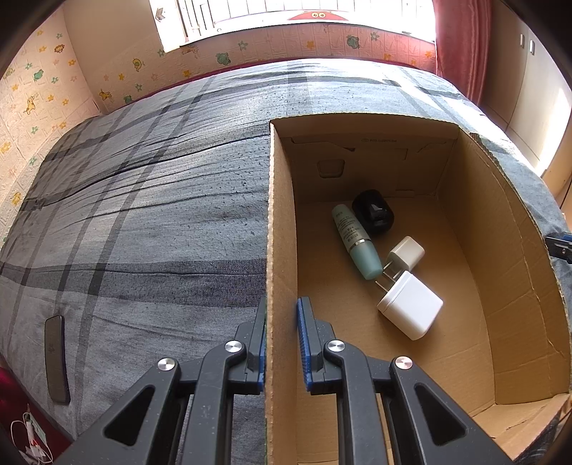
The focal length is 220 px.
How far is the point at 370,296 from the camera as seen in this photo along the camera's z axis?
0.192 meters

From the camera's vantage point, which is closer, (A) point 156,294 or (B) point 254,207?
(A) point 156,294

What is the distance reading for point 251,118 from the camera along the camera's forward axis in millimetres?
404

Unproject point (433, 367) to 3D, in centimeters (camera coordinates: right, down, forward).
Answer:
(13.9, 11.0, 14.4)

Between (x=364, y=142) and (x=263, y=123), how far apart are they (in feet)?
0.859

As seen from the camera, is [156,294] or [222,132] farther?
[222,132]

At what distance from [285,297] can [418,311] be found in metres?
0.121

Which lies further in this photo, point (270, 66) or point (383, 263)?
point (270, 66)

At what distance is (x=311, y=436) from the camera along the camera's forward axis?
0.132 metres

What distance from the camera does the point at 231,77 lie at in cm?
57.4

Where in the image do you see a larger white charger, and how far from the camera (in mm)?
(409, 309), 154 mm

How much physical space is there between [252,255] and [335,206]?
0.345ft

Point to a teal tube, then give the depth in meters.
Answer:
(356, 241), 0.202 meters

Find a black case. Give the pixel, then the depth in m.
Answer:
[373,211], 0.212 m

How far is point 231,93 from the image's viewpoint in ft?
1.662

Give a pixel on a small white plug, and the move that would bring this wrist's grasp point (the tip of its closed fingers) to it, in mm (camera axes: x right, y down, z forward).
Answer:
[406,253], offset (116, -30, 53)

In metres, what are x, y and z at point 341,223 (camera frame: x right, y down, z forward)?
(0.062, -0.026, 0.222)

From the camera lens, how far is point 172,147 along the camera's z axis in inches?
15.79

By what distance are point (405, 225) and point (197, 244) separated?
0.249 meters

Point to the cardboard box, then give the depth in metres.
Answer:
(275, 229), 0.117 metres

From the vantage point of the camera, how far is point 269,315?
9.0cm

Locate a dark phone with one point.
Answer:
[56, 358]

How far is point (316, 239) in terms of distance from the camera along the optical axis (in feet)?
0.761
